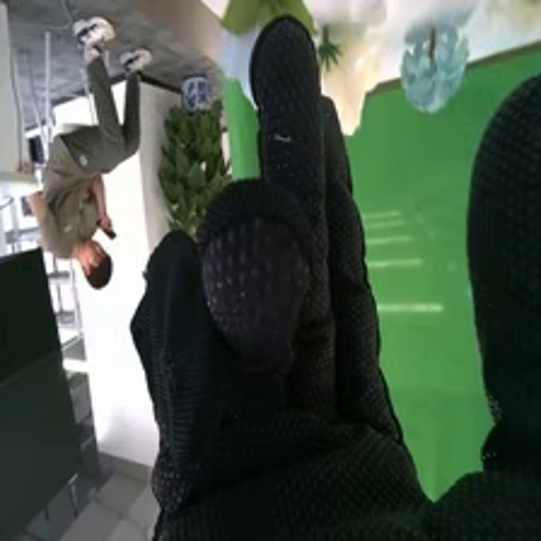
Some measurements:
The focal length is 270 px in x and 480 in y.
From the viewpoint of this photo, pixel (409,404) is 1.1 m away.
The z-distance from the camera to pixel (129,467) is 3.1 m.
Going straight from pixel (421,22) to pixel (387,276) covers 1.0 m.
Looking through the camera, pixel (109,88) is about 2.0 m away.
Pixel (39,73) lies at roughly 2.3 m from the camera.
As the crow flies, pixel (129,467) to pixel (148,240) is 1.5 m.
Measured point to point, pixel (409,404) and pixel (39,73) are 3.1 m apart.
